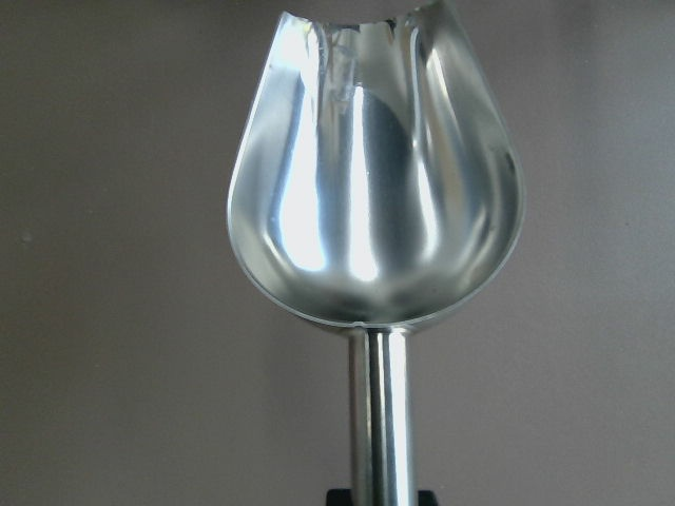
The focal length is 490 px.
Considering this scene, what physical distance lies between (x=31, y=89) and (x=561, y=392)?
41.6cm

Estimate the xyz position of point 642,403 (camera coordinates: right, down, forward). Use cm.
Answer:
(21.0, 10.5, 33.5)

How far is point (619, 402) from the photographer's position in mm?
335

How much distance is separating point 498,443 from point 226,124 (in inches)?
11.26

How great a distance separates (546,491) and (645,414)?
3.42 inches

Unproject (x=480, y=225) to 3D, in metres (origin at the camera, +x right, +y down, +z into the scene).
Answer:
(0.044, -0.008, 0.151)

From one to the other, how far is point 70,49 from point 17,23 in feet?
0.13

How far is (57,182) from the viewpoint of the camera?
32.9 centimetres

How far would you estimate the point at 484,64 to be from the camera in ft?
1.09

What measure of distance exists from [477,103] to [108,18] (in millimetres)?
283

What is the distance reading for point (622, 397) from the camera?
33.5 centimetres

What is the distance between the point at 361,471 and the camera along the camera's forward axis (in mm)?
108

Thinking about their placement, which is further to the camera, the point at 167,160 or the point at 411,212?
the point at 167,160

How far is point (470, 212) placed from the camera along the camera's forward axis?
0.15 meters

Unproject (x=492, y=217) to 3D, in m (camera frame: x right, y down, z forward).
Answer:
(0.047, -0.010, 0.151)

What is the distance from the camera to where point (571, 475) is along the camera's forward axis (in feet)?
1.10

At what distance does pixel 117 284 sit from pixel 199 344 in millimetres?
69

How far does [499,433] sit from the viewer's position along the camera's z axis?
33.4 centimetres

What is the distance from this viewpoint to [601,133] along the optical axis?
0.33 meters

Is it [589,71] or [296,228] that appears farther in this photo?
[589,71]
